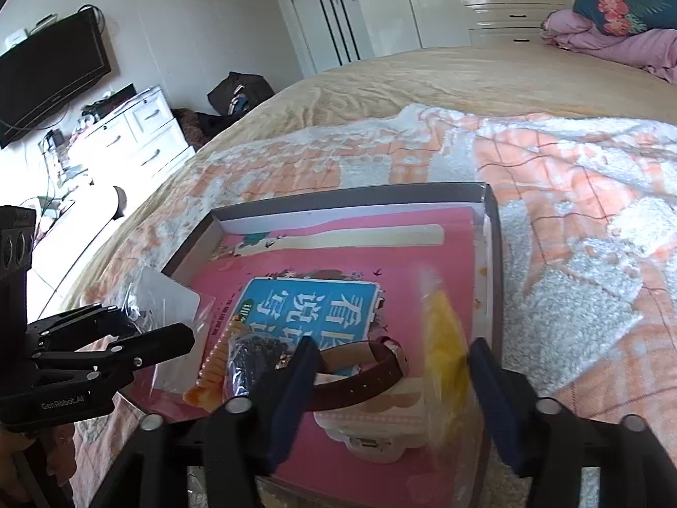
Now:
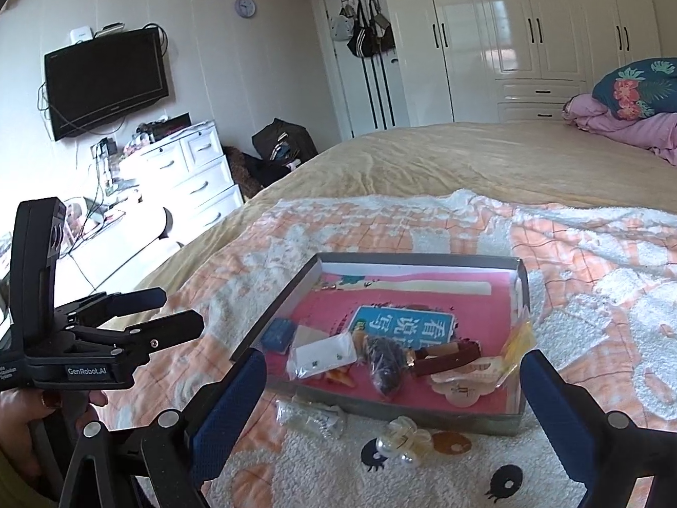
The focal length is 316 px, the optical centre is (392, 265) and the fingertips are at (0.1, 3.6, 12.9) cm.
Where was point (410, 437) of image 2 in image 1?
out of view
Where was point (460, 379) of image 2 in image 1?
[365, 431]
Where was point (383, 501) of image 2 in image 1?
out of view
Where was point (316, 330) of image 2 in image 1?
[199, 321]
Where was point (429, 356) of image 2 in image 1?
[320, 377]
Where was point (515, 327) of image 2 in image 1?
[480, 302]
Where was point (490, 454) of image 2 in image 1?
out of view
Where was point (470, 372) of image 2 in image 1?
[384, 412]
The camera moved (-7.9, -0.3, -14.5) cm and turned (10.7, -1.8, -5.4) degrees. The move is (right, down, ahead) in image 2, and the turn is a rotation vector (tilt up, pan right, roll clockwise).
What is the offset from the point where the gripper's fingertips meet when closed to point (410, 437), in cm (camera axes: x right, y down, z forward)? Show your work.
In image 1: out of view, so can't triangulate
Depth by eye ≈ 22.7 cm
Right of the camera ≈ 1.5 cm
Down from the camera ≈ 13.8 cm
Offset = (right, down, depth) - fingertips = (1.5, 13.8, 22.7) - (0.1, 3.6, 12.9) = (1.4, 10.2, 9.8) cm
Would closing now pinch that exact spot? no
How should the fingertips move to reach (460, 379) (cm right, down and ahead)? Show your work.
In image 1: (365, 431)
Lens distortion: large, but it has little effect on this depth
Without the rotation = (365, 431) rotated by (-10.7, 1.8, 5.4) degrees = (352, 511)
Parallax in y = 511 - 379 = 132 px
Pixels from centre = 511 - 265 = 246 px
Depth = (focal length · move down - pixels from centre · move ahead) / parallax = (316 · (-0.3) - 246 · (-14.5)) / 132 = (-94.8 - (-3567)) / 132 = 3472.2 / 132 = 26.3 cm
Right of the camera ≈ 6.0 cm
Down from the camera ≈ 10.1 cm
Offset = (right, down, depth) - fingertips = (6.0, 10.1, 26.3) - (0.1, 3.6, 12.9) = (5.9, 6.5, 13.4) cm
Would closing now pinch that exact spot? no
